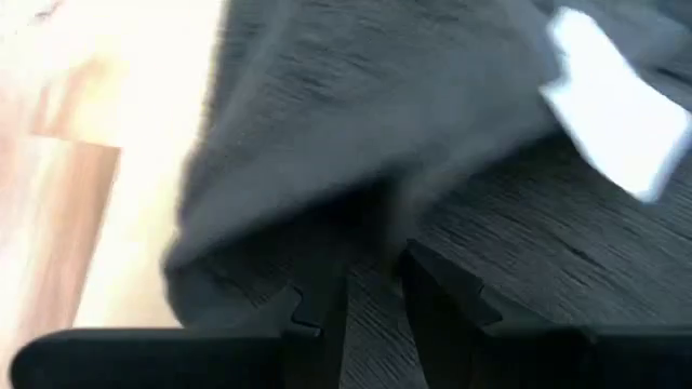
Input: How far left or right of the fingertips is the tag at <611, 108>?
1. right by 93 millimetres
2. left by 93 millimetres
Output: 1
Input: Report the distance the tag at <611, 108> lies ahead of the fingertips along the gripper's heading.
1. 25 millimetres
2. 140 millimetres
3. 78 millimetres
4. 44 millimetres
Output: 4
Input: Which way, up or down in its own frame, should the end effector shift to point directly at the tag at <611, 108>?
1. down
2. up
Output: 2
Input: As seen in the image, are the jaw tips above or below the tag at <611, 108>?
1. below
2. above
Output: 1
